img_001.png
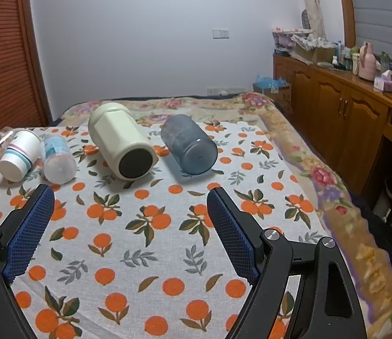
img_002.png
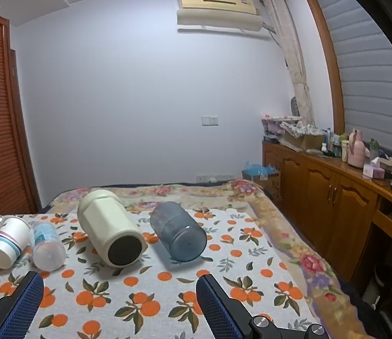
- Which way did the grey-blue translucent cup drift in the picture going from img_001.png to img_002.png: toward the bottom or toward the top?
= toward the bottom
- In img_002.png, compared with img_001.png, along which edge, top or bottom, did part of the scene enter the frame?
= top
